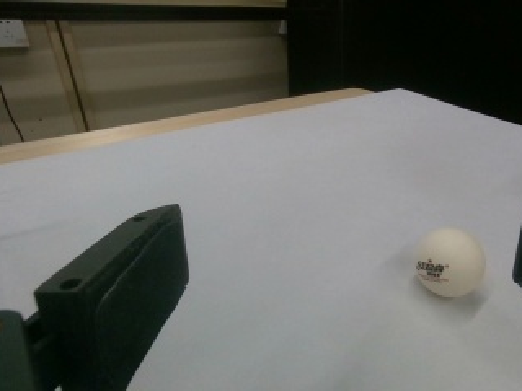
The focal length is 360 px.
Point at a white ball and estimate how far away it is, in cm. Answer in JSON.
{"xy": [452, 261], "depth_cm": 18.9}
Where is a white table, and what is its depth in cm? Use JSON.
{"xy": [296, 188], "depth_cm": 30.8}
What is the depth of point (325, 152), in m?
0.375
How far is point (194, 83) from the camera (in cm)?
153.0
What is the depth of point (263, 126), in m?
0.424
